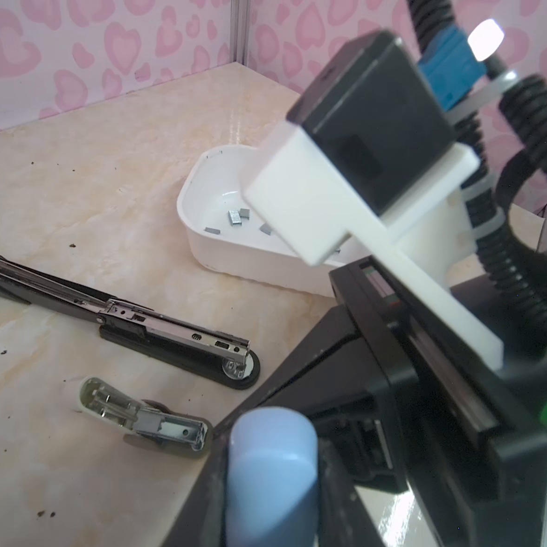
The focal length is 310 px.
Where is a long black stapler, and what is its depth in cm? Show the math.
Location: (106, 310)
Edge pixels: (104, 338), (119, 298)
Apparent size = sqrt((119 - 104)^2 + (338 - 298)^2) = 43 px
Physical size: about 3.8 cm
Distance from the camera = focal length * physical size / apparent size = 310 * 3.8 / 43 = 27.4 cm
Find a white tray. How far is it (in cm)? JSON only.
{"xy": [246, 254], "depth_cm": 31.5}
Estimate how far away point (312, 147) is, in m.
0.069
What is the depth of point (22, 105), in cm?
49.4
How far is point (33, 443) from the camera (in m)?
0.237
